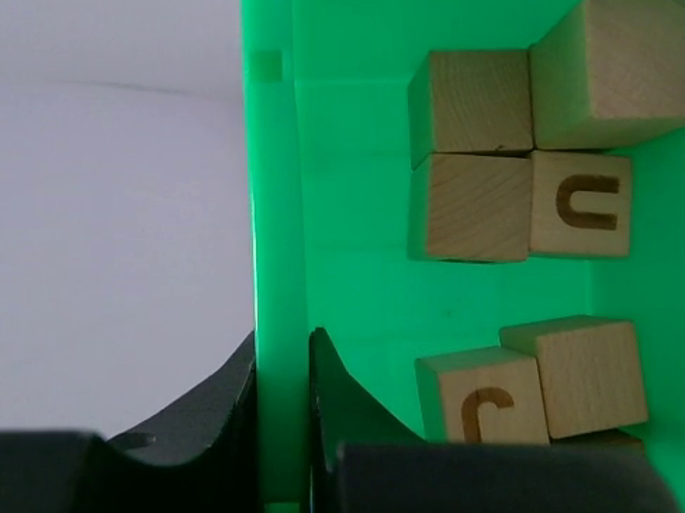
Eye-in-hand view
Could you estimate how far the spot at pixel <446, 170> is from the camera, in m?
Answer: 0.188
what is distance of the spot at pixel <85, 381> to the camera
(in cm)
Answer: 51.6
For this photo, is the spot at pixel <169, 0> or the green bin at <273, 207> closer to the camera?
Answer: green bin at <273, 207>
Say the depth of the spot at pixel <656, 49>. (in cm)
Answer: 16.3
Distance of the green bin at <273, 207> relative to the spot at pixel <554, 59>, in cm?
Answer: 11.6
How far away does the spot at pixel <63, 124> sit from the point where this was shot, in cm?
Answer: 61.4
